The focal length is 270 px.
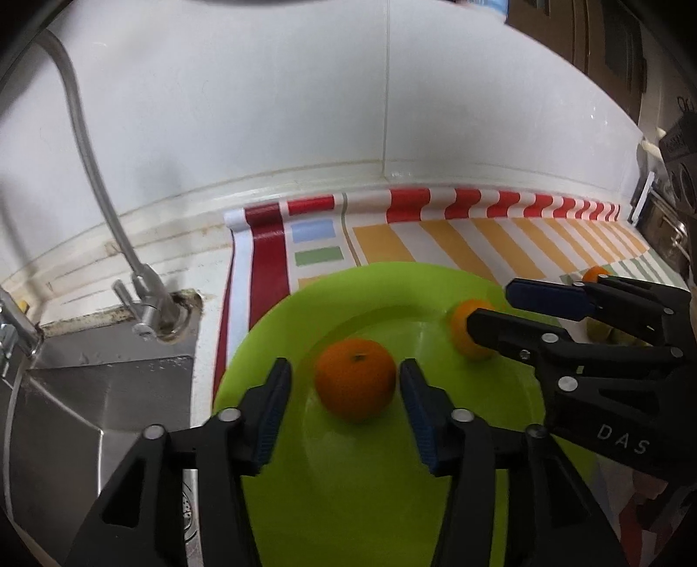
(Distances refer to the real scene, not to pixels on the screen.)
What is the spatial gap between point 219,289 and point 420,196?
0.206 m

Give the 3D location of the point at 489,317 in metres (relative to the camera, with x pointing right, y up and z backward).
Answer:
(0.069, -0.010, -0.114)

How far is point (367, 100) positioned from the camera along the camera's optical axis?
7.57 inches

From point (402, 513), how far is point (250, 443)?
0.085 metres

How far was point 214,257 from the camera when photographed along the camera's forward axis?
23.8cm

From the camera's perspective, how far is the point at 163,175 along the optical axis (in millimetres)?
192

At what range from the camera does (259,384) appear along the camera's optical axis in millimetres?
132

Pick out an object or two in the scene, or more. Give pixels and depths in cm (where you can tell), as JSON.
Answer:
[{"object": "steel sink", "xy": [100, 393]}, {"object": "curved faucet", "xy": [143, 301], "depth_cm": 16.2}, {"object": "tangerine", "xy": [354, 379], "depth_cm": 11.2}, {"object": "lime green plate", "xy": [436, 278], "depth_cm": 18.6}]

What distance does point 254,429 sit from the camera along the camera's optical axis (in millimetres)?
72

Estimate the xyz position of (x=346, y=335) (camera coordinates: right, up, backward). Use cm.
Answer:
(0.1, -2.4, -16.6)

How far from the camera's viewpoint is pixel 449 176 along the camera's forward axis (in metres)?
0.262

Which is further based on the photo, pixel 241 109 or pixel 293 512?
pixel 241 109

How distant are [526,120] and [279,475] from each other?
0.405 meters

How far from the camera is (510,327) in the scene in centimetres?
10.4

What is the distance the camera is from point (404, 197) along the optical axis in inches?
9.59

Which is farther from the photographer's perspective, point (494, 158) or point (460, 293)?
point (494, 158)

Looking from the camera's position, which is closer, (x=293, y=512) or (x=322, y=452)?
(x=293, y=512)

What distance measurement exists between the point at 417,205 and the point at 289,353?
195 mm
